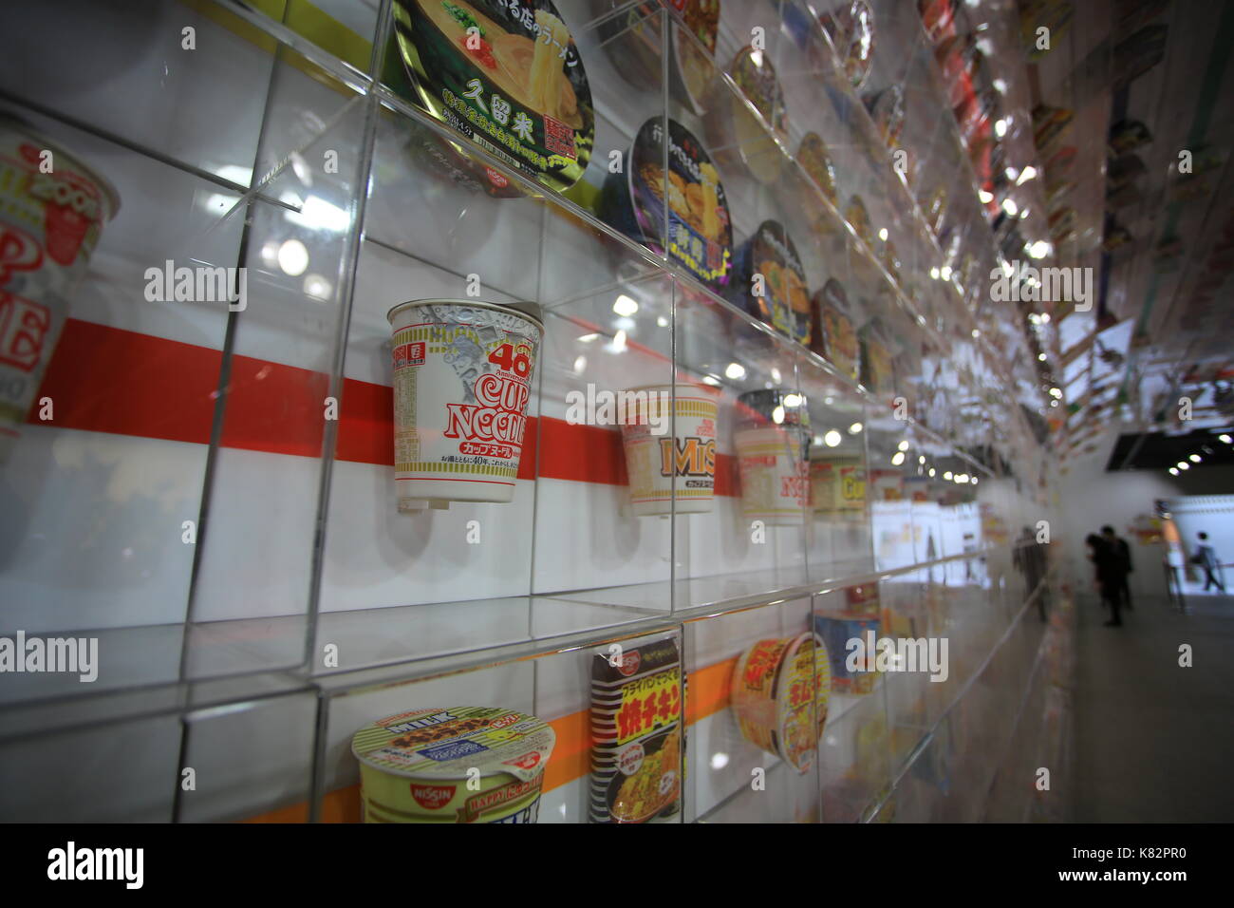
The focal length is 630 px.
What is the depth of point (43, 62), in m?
0.361
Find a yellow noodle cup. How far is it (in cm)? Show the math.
Location: (453, 766)
Endpoints: (362, 771), (547, 761)
Size in pixels = √((547 - 362)² + (771 - 761)²) = 185 px
Real size ≈ 11.2 cm
Depth = focal length × real size / size in pixels = 630 × 11.2 / 185 = 38.1 cm
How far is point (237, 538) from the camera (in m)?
0.399
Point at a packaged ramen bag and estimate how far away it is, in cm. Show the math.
Location: (637, 732)
Endpoints: (632, 822), (642, 644)
Size in pixels = √((642 - 632)² + (822 - 644)²) = 178 px
Real size ≈ 16.2 cm
Depth = focal length × real size / size in pixels = 630 × 16.2 / 178 = 57.3 cm
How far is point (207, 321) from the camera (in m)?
0.405
